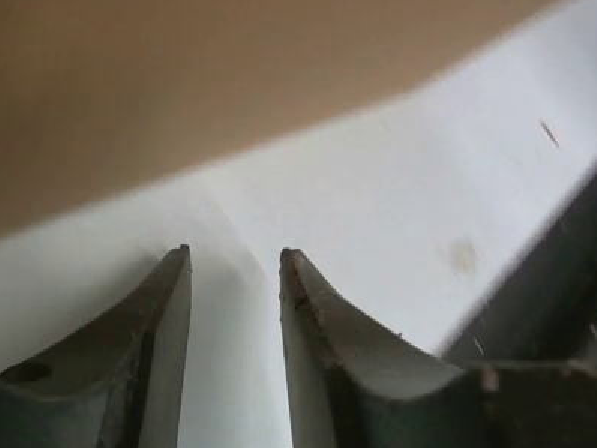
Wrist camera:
The depth of point <551, 322> is 228 mm.
Straight-line distance, point <14, 355> to point <354, 179>: 116 mm.
The direct distance between point <416, 232> and point <14, 307> works out to 130 mm.
The Euclidean distance from point <128, 279> to point <551, 322> measures 159 mm.
The distance from the camera to point <416, 232> exceeds that to point <128, 279> by 55 mm.
Point <14, 307> sits 134 mm from the camera.
The range from the camera to point <354, 179> is 197 mm.
Of point <14, 355> and point <581, 146>, the camera is farther from point <581, 146>.
